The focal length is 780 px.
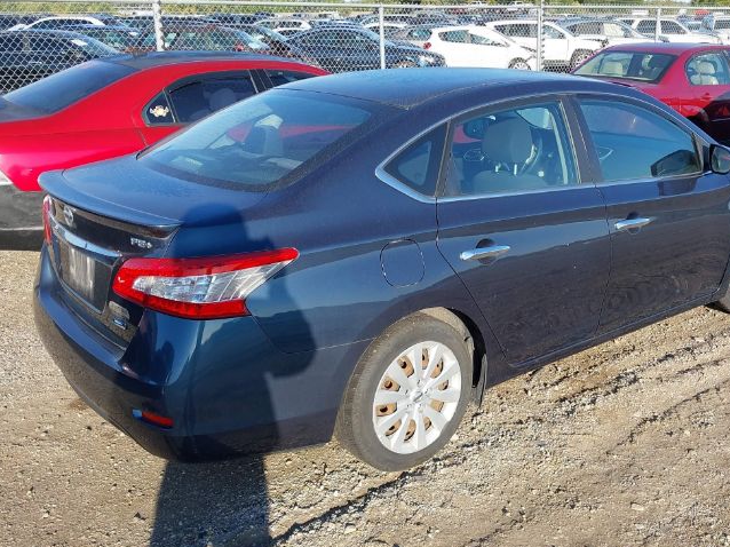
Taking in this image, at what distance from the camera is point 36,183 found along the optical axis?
17.1ft

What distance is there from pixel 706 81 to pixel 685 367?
610 centimetres

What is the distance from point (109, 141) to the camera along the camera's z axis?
557cm

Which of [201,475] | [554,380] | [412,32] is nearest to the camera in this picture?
[201,475]

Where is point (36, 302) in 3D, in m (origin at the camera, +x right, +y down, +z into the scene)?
(-1.44, 0.13, 3.49)

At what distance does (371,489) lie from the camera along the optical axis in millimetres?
3219

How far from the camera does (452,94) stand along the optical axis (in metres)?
3.47

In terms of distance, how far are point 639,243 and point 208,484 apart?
2350 mm

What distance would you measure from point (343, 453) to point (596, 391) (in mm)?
1406

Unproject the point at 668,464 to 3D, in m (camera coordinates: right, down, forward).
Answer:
(1.33, 0.83, 3.33)

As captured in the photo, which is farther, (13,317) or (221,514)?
(13,317)

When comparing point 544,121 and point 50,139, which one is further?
point 50,139

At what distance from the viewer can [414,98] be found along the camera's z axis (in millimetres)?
3442

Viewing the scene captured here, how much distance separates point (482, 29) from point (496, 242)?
16.8 meters

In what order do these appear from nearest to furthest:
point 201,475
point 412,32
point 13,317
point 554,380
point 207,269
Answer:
1. point 207,269
2. point 201,475
3. point 554,380
4. point 13,317
5. point 412,32

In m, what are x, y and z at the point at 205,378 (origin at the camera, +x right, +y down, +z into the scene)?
(-0.54, 0.36, 2.67)

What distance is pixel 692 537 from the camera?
9.37ft

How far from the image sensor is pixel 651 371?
4208 mm

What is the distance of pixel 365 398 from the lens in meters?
3.05

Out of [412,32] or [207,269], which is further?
[412,32]

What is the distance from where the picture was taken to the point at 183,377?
266cm

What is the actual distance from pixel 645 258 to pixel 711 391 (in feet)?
2.60

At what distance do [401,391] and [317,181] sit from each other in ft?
3.01
